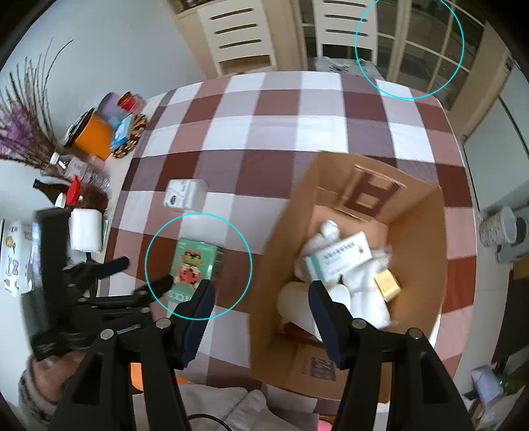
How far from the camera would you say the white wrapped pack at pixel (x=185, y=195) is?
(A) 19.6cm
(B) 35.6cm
B
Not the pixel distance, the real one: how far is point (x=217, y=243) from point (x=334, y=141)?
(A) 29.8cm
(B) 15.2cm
A
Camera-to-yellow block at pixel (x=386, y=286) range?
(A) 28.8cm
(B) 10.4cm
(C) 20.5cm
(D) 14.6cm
C
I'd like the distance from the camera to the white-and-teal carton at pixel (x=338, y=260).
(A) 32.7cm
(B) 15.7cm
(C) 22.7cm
C
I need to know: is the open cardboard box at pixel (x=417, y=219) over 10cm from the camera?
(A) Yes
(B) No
A
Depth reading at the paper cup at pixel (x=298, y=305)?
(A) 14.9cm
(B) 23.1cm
B
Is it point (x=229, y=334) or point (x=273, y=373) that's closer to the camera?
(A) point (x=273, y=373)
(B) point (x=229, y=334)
A
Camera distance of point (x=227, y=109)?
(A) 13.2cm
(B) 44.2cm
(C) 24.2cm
B
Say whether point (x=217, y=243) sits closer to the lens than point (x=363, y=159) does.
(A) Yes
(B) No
B
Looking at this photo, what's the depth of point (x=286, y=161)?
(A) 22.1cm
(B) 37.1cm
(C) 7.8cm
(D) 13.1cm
B
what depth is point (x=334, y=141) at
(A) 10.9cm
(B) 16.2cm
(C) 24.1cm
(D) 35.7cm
D
